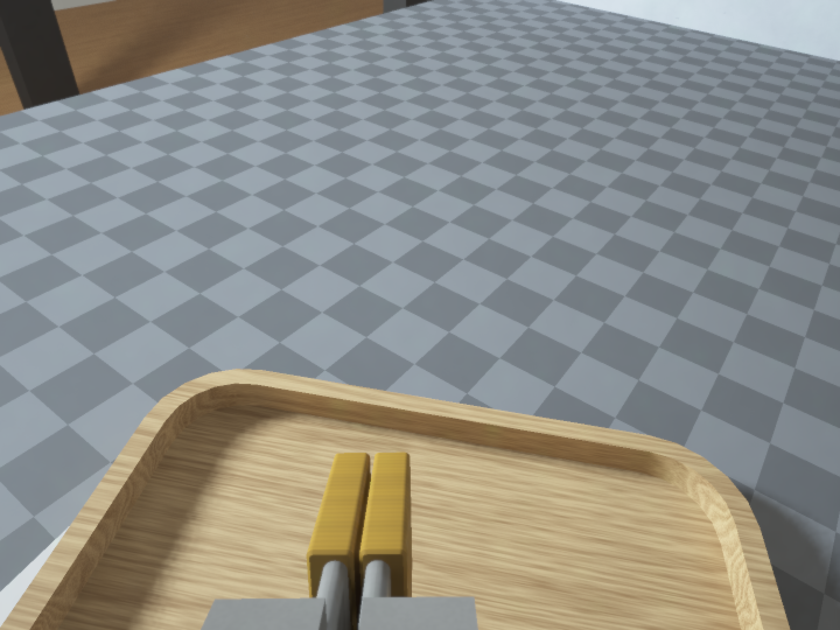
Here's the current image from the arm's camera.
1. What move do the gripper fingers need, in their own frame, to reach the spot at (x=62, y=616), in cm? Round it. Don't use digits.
Left by nine centimetres, down by six centimetres, forward by four centimetres
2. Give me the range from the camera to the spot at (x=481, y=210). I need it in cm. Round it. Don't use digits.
Thirty-seven centimetres
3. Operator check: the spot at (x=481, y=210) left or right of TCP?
Right
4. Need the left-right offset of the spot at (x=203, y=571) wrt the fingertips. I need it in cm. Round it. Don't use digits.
Left by six centimetres
